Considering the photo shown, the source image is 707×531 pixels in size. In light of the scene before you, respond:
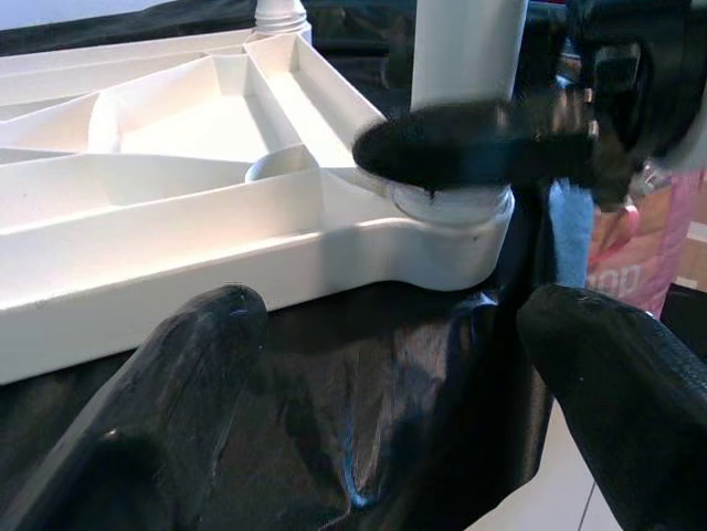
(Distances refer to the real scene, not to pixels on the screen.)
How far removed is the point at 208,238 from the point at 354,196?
67 millimetres

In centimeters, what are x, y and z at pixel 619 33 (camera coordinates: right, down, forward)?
(7.1, -6.3, 12.1)

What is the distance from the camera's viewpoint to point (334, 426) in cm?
15.2

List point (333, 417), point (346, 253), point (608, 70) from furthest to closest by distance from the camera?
point (346, 253) → point (333, 417) → point (608, 70)

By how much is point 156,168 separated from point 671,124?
21.3 centimetres

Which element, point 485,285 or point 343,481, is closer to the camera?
point 343,481

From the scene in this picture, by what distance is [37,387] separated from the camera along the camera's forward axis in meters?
0.160

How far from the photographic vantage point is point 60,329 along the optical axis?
0.156 metres

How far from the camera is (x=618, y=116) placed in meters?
0.132

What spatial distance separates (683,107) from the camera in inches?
4.95

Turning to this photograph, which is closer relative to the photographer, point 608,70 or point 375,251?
point 608,70

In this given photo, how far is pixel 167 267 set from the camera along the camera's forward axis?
0.162 metres

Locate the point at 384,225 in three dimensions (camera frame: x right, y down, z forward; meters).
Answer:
(0.010, -0.017, 0.186)

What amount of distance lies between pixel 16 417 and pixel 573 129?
0.206m

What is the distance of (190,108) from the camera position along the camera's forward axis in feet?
1.087

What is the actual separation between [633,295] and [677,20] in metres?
0.858

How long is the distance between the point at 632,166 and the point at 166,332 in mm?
144

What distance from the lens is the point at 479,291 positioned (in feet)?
0.643

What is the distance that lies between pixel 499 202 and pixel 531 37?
0.196 feet

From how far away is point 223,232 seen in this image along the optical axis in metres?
0.198

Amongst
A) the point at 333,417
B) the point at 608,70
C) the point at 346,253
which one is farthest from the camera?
the point at 346,253

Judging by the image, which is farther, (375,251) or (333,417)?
(375,251)

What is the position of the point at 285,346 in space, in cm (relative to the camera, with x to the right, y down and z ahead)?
(-3.0, 3.2, 17.7)
